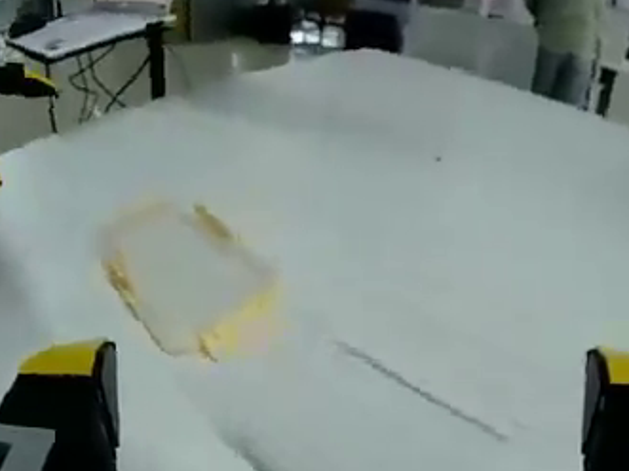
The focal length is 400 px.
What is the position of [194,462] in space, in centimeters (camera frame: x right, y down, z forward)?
(-7.2, 13.7, 20.5)

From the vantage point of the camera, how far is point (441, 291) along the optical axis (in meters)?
0.334

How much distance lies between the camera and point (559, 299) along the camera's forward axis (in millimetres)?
322

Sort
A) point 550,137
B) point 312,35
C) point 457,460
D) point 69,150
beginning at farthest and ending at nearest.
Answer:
point 312,35
point 550,137
point 69,150
point 457,460

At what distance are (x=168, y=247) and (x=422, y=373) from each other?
244 millimetres

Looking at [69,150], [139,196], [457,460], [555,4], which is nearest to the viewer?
[457,460]

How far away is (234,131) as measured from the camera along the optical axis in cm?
57.7

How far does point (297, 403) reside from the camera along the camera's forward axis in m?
0.246

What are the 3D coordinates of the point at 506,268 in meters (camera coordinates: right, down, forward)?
(0.184, 0.037, 0.358)

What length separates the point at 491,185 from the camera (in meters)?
0.492

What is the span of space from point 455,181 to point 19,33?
2.978 feet

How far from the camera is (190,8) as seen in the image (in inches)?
151.93

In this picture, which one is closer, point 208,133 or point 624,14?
point 208,133

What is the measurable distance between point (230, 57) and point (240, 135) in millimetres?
3500

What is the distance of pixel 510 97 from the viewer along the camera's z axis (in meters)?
0.858

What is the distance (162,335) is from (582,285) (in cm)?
38.0

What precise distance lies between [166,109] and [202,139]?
15.6cm

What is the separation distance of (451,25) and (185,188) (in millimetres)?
1645

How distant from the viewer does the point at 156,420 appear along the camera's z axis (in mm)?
224

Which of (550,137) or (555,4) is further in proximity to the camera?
(555,4)

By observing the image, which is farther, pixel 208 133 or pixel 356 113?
pixel 356 113

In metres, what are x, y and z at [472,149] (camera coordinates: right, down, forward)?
(0.246, -0.131, 0.584)

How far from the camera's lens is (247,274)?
340mm
